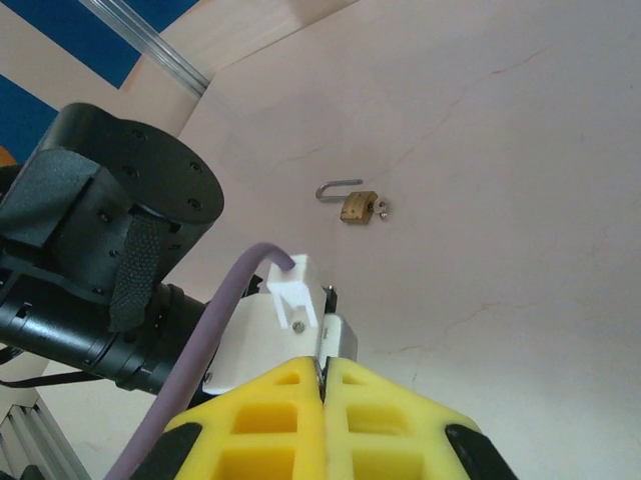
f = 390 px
How far would I have to move to get from the surface at (493, 132) to the small brass padlock at (358, 206) in a straight line?
Estimated: 12.2 cm.

Depth of the surface at (397, 253) from the viewer?
I'd say 30.9 cm.

How far back from the lens is the small brass padlock at (358, 206)?
Around 34.5 cm.

which one is more distant the surface at (576, 295) or the surface at (493, 132)
The surface at (493, 132) is further away.

In this picture, how far from the camera is the surface at (113, 150)?
Its depth is about 14.3 cm.

